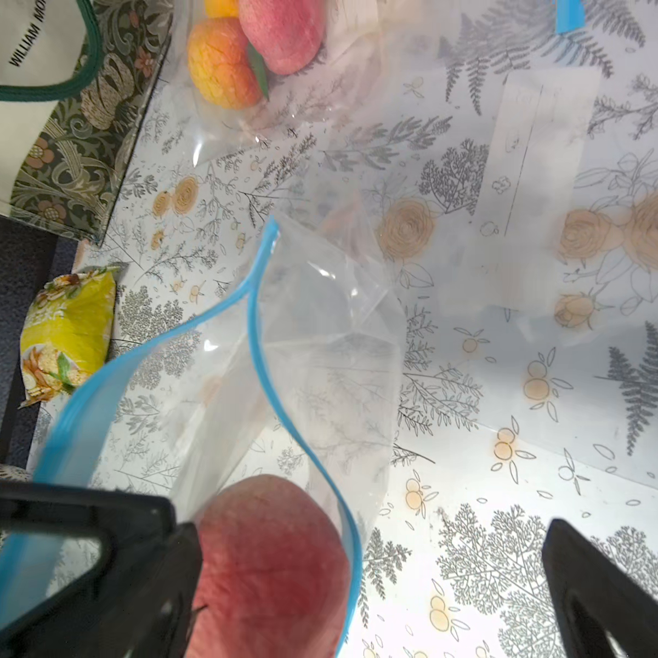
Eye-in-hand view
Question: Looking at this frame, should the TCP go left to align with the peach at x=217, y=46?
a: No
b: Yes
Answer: b

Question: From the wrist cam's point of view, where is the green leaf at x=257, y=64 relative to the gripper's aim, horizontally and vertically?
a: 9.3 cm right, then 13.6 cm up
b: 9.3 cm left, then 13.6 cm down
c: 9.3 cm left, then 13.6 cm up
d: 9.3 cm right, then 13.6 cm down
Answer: c

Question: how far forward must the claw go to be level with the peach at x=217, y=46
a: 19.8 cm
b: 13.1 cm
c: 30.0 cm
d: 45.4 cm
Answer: c

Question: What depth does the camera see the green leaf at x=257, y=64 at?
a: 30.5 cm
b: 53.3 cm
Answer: a

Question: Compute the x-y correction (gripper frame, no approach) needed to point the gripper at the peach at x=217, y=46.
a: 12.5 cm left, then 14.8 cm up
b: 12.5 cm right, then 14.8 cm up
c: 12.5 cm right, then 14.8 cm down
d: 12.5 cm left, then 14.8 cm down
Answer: a

